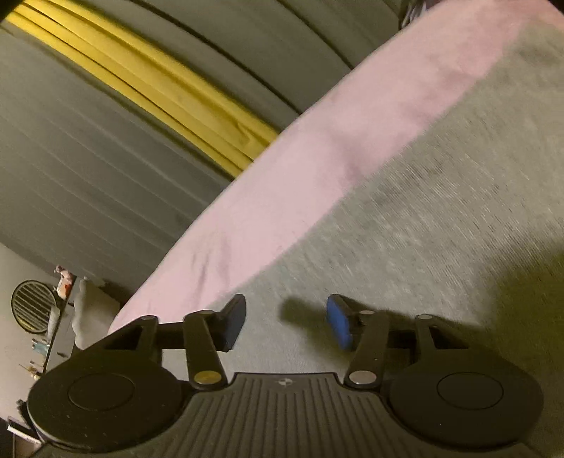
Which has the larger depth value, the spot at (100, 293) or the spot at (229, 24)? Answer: The spot at (100, 293)
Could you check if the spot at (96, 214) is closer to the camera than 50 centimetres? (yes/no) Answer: No
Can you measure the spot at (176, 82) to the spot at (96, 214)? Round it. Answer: Roughly 79 centimetres
